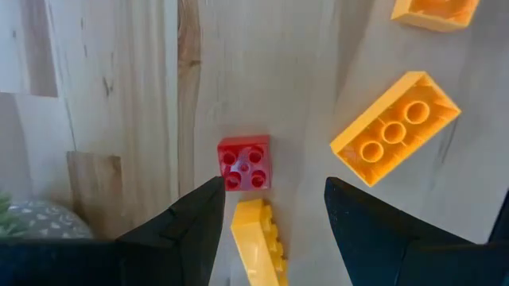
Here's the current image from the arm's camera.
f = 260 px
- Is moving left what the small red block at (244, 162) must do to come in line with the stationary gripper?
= no
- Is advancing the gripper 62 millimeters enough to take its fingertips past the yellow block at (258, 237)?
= yes
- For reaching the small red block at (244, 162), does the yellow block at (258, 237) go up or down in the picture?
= up
